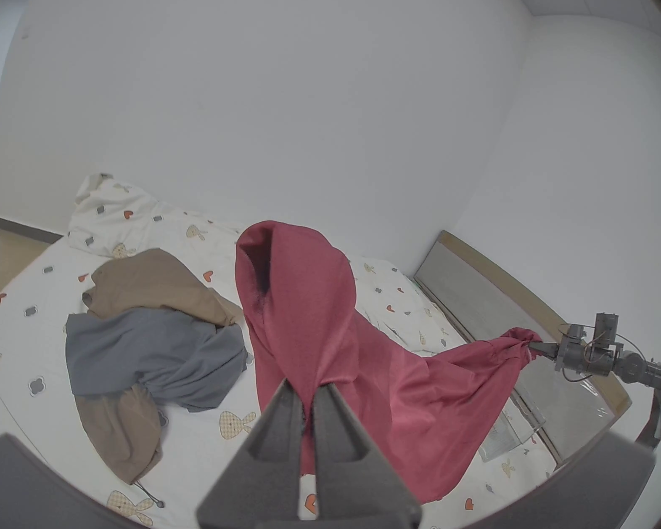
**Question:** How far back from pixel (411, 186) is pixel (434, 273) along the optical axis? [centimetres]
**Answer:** approx. 23.6cm

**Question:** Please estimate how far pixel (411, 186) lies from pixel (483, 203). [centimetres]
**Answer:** approx. 61.0cm

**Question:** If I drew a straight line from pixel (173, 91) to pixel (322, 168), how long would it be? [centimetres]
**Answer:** approx. 76.9cm

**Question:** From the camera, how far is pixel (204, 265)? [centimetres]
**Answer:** approx. 68.3cm

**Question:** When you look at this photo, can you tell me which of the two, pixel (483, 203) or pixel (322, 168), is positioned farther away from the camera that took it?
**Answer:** pixel (483, 203)

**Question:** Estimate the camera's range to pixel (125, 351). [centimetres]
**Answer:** approx. 24.2cm

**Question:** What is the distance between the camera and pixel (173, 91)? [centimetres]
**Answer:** approx. 61.1cm

